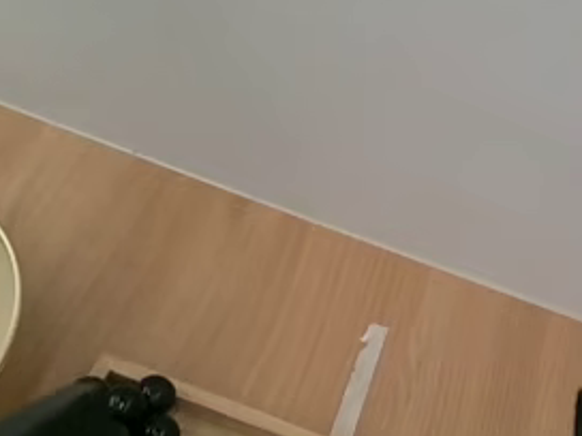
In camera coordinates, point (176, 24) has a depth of 46.9 centimeters.
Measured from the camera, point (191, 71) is 49.0 centimeters away.
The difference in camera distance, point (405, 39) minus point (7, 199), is -10.6 centimeters.
